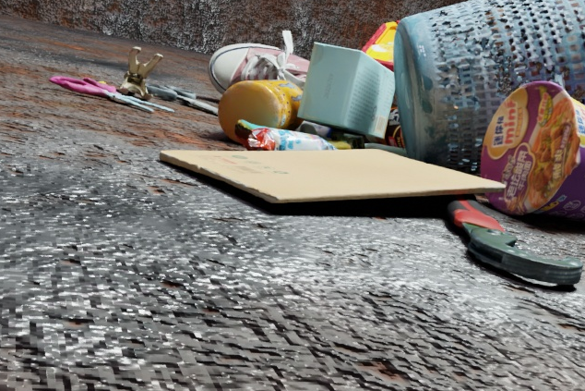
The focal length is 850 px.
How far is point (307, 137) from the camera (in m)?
0.740
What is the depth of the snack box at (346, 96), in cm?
87.4
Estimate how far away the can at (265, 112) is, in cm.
82.2
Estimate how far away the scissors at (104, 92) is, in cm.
88.5
